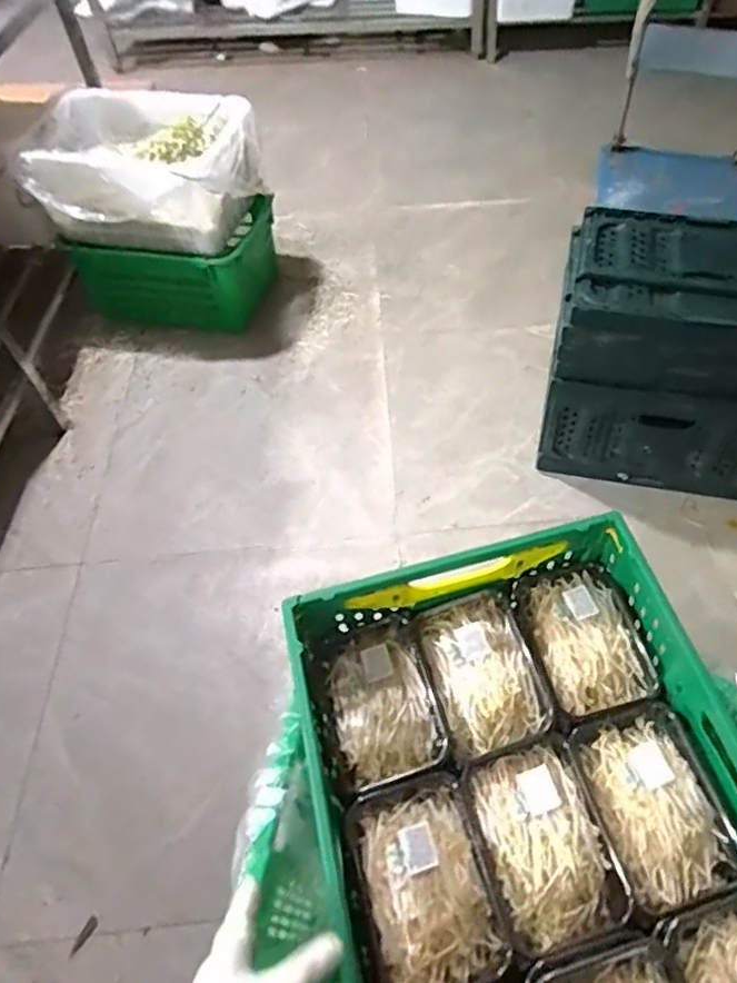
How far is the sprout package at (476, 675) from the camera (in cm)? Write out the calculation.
Edge pixels: (456, 600), (509, 745)
Actual size ≈ 17.7 cm
Size in pixels = √((509 - 456)² + (745 - 600)²) = 154 px
Focal length ≈ 650 px
Distance from the camera = focal length · actual size / size in pixels = 650 · 17.7 / 154 = 74.7 cm
